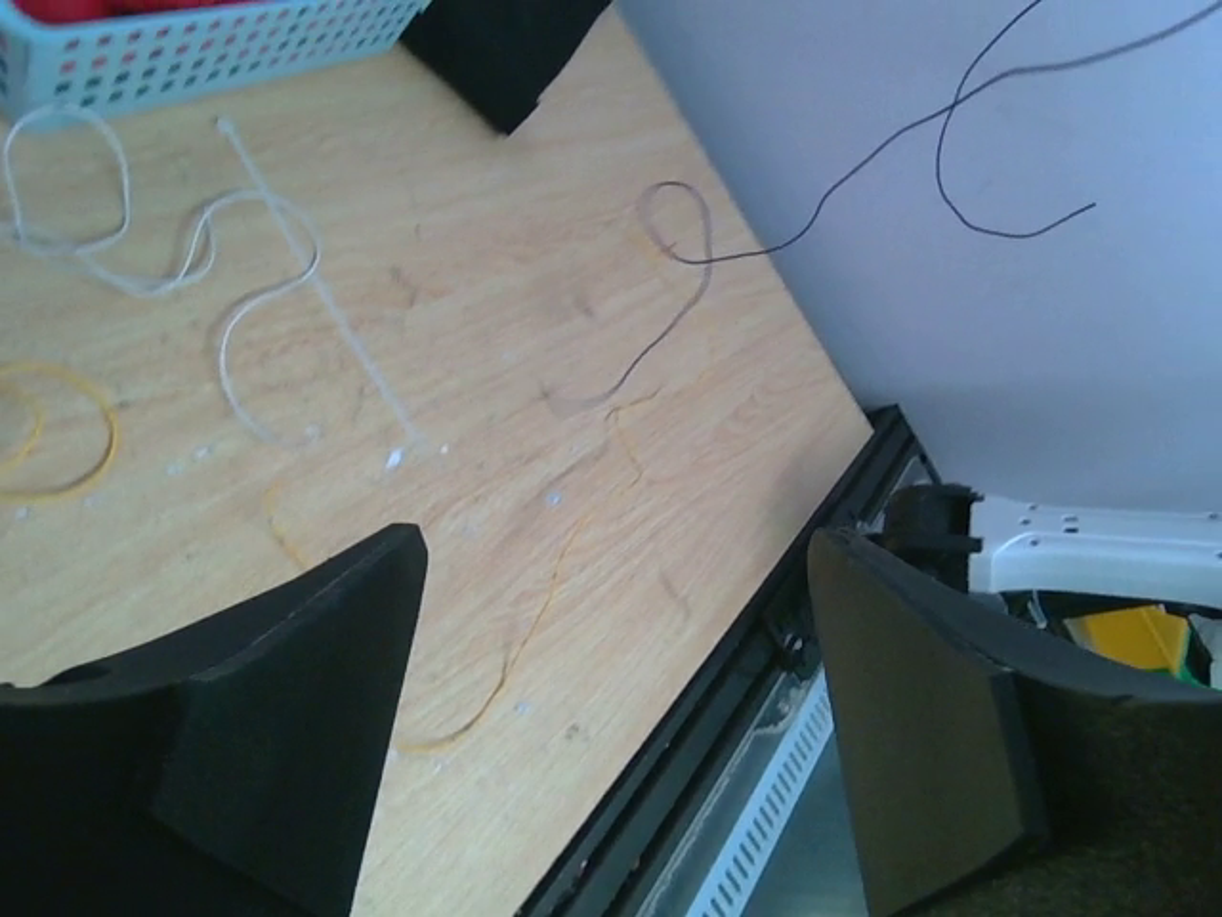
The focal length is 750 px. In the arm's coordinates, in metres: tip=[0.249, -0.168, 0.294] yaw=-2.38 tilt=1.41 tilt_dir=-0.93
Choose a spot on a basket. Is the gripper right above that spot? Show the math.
Basket: at (125, 65)
Where the gripper would land: (218, 728)
Offset right in the image ≈ -0.130 m
Offset up in the image ≈ 0.297 m
Image right, in the arm's axes = (cos(yaw), sin(yaw)) = (cos(-2.38), sin(-2.38)) = (-0.724, -0.690)
Image up, in the arm's axes = (-sin(yaw), cos(yaw)) = (0.690, -0.724)
Move = offset right × image right + offset up × image up = -0.130 × (-0.724, -0.690) + 0.297 × (0.690, -0.724) = (0.299, -0.125) m
New position = tip + move = (0.249, -0.168) + (0.299, -0.125) = (0.548, -0.293) m
Length of the move = √(0.299² + (-0.125)²) = 0.324 m
Lined up (within 0.02 m)? 0.324 ≥ 0.02, so no
